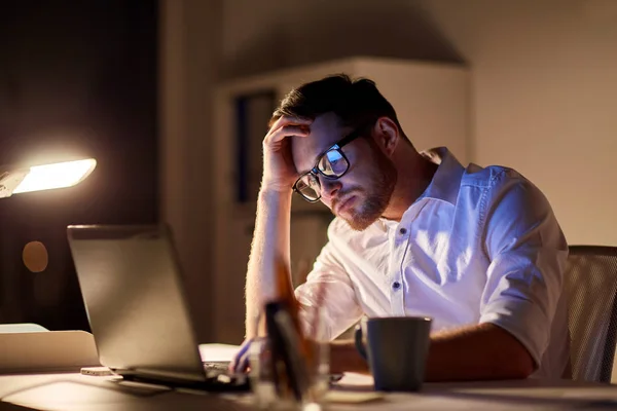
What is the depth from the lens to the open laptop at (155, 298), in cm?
156.4
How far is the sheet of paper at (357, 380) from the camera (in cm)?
161.4
